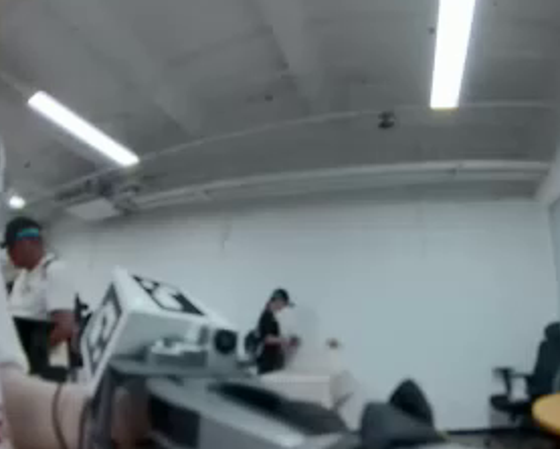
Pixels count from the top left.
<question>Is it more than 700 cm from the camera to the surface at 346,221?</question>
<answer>No.</answer>
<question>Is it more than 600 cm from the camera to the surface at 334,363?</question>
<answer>No.</answer>
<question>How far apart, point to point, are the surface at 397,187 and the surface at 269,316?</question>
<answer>I'd say 195 cm.</answer>
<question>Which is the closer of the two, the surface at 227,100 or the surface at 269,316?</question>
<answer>The surface at 269,316, it seems.</answer>
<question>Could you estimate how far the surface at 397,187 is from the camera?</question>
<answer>The depth is 322 cm.</answer>
